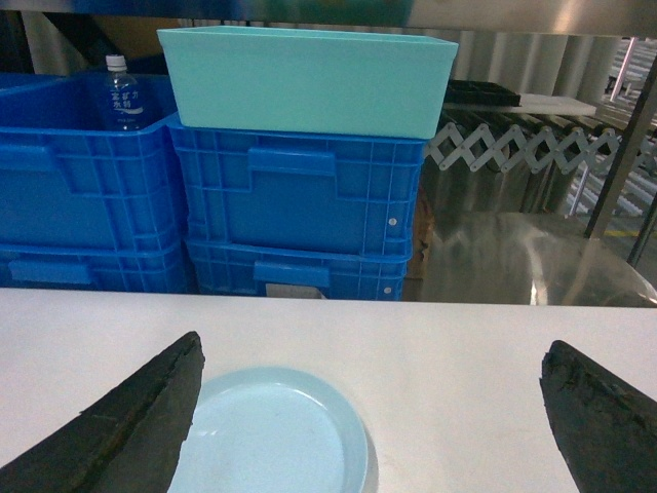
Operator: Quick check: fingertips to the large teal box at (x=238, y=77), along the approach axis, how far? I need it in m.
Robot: 0.405 m more.
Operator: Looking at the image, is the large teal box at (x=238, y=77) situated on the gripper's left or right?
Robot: I'm going with left.
